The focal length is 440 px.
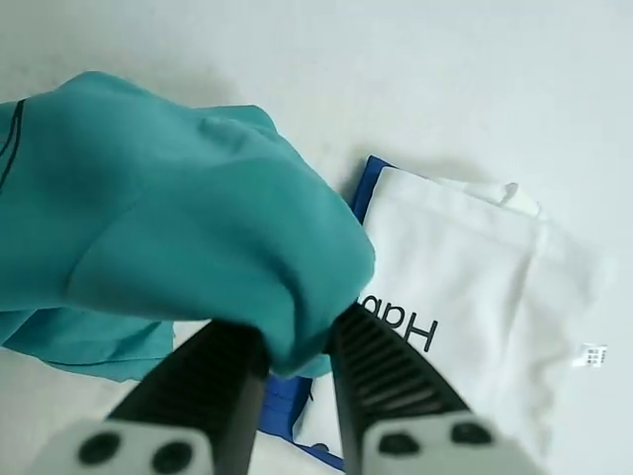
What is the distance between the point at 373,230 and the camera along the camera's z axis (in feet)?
0.801

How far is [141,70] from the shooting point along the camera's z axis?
24.2 centimetres

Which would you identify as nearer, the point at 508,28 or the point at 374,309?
the point at 374,309

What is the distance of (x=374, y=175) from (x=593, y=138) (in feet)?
0.548

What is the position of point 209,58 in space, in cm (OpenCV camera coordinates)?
(-6.6, -10.0, 25.0)

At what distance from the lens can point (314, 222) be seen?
0.421 ft

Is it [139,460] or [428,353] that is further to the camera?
[428,353]

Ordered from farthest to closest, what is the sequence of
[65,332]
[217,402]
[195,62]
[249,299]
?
[195,62] → [65,332] → [249,299] → [217,402]

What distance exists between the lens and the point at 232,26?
253mm

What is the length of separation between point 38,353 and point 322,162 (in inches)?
6.88

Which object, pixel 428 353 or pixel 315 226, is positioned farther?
pixel 428 353

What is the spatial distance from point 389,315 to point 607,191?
0.189 metres

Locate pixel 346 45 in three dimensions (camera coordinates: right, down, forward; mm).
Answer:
(12, -115, 268)

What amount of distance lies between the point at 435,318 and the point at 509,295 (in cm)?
4.3

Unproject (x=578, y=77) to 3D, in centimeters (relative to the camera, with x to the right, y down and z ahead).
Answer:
(17.0, -10.9, 30.4)

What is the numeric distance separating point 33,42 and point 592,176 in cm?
34.9

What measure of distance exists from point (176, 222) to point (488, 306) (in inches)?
7.29

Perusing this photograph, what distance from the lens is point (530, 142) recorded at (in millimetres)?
297

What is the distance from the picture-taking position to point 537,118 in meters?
0.297

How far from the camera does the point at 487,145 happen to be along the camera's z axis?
11.40 inches

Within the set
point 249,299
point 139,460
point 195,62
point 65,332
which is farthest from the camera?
point 195,62

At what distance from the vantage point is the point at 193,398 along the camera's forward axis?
9.0 cm

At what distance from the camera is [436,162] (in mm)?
282
